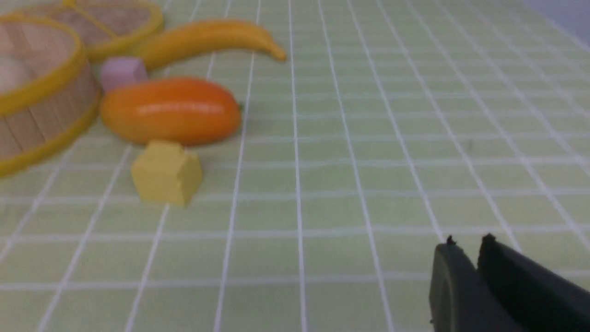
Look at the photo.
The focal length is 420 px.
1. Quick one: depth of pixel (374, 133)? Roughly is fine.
38 centimetres
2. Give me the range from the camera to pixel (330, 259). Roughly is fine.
27 centimetres
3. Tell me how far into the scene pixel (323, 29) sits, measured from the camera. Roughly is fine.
57 centimetres
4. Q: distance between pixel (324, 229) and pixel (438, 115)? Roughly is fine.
19 centimetres
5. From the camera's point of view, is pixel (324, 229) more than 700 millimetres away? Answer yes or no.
No
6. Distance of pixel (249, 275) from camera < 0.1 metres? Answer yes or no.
No
